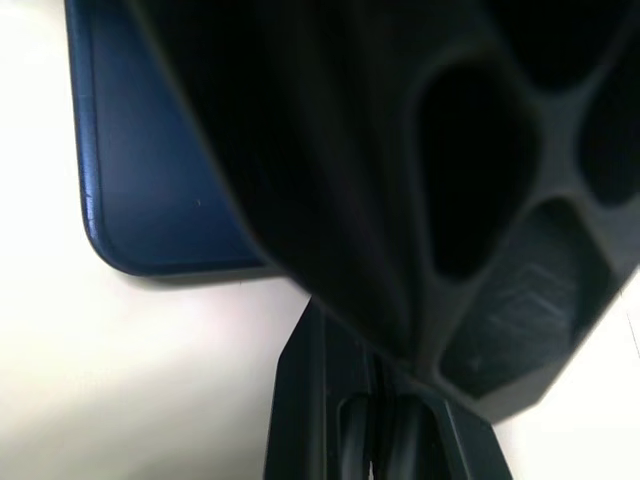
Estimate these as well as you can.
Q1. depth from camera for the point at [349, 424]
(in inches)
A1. Around 2.4 inches.

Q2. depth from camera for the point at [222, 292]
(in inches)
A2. Around 4.3 inches.

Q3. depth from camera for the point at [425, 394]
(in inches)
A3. Around 2.4 inches.

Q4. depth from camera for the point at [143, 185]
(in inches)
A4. Around 4.0 inches.

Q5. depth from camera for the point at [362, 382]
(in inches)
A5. Around 2.4 inches.

